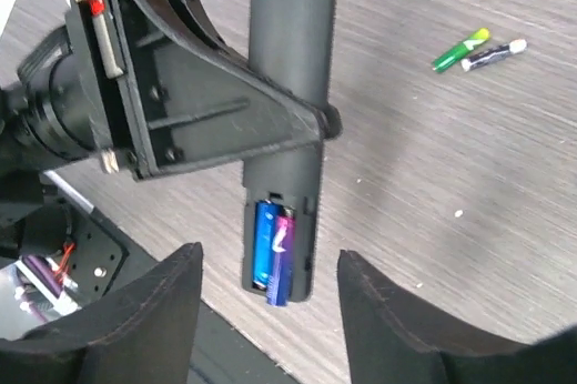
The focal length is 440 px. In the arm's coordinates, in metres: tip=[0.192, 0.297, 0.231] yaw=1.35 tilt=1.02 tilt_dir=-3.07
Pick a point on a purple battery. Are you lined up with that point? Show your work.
Purple battery: pixel (283, 241)
Where the gripper would land if lowered vertically: (390, 247)
Offset right in the picture ≈ -0.020 m
Offset up in the picture ≈ 0.005 m
Picture right, in the arm's axes = (cos(yaw), sin(yaw)) = (cos(1.35), sin(1.35)) = (0.219, 0.976)
Picture up, in the arm's axes = (-sin(yaw), cos(yaw)) = (-0.976, 0.219)
Move = offset right × picture right + offset up × picture up = -0.020 × (0.219, 0.976) + 0.005 × (-0.976, 0.219) = (-0.009, -0.018) m
Target = tip + move = (0.192, 0.297) + (-0.009, -0.018) = (0.183, 0.279) m
Length of the move = √((-0.009)² + (-0.018)²) = 0.02012 m
Lined up (within 0.02 m)? 0.02012 ≥ 0.02, so no
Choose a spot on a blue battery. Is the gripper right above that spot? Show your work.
Blue battery: pixel (266, 211)
Where the gripper would land if lowered vertically: (390, 247)
Offset right in the picture ≈ -0.027 m
Offset up in the picture ≈ 0.020 m
Picture right, in the arm's axes = (cos(yaw), sin(yaw)) = (cos(1.35), sin(1.35)) = (0.219, 0.976)
Picture up, in the arm's axes = (-sin(yaw), cos(yaw)) = (-0.976, 0.219)
Move = offset right × picture right + offset up × picture up = -0.027 × (0.219, 0.976) + 0.020 × (-0.976, 0.219) = (-0.025, -0.022) m
Target = tip + move = (0.192, 0.297) + (-0.025, -0.022) = (0.167, 0.275) m
Length of the move = √((-0.025)² + (-0.022)²) = 0.033 m
Lined up (within 0.02 m)? 0.033 ≥ 0.02, so no
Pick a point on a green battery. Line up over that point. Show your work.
Green battery: pixel (481, 36)
Where the gripper would land if lowered vertically: (390, 247)
Offset right in the picture ≈ 0.070 m
Offset up in the picture ≈ 0.153 m
Picture right, in the arm's axes = (cos(yaw), sin(yaw)) = (cos(1.35), sin(1.35)) = (0.219, 0.976)
Picture up, in the arm's axes = (-sin(yaw), cos(yaw)) = (-0.976, 0.219)
Move = offset right × picture right + offset up × picture up = 0.070 × (0.219, 0.976) + 0.153 × (-0.976, 0.219) = (-0.134, 0.102) m
Target = tip + move = (0.192, 0.297) + (-0.134, 0.102) = (0.058, 0.399) m
Length of the move = √((-0.134)² + 0.102²) = 0.168 m
Lined up before the move (within 0.02 m)? 0.168 ≥ 0.02, so no
